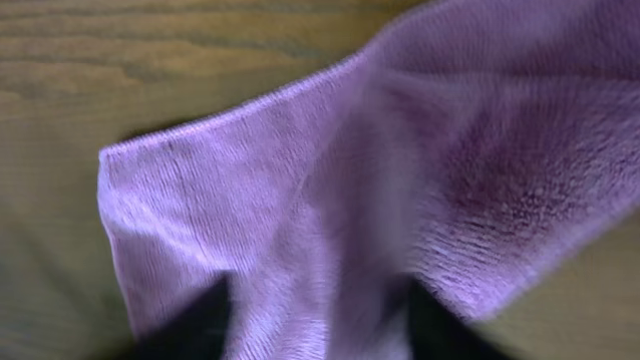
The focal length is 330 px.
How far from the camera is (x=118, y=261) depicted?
0.194m

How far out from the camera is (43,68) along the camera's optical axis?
0.192 metres

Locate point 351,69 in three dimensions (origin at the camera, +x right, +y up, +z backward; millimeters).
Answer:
(14, 49, -143)

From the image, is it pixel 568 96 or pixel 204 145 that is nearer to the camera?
pixel 568 96

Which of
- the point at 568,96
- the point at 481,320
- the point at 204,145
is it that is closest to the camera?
the point at 568,96

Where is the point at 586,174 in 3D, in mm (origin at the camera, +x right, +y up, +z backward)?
(101, 2, -123)

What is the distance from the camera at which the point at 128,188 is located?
174 mm

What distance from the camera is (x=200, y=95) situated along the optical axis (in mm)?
168

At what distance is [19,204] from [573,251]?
1.024 feet

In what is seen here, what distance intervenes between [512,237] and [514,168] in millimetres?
29

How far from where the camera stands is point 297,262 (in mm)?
163

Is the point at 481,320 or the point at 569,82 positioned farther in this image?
the point at 481,320

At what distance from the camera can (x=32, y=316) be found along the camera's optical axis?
220mm

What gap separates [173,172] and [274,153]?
5.7cm

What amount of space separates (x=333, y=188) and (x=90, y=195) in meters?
0.152

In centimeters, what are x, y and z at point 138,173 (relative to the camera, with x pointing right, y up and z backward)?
(-9.7, 0.3, -17.2)

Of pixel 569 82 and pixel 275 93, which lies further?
pixel 275 93

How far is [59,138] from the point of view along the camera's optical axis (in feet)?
0.641

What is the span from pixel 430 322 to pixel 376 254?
2.88 inches

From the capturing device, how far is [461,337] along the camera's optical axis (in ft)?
0.209

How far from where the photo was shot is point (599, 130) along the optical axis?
0.396ft

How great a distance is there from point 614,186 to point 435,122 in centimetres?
6.9

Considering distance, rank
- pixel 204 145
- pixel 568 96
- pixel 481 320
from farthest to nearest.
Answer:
pixel 204 145 → pixel 481 320 → pixel 568 96
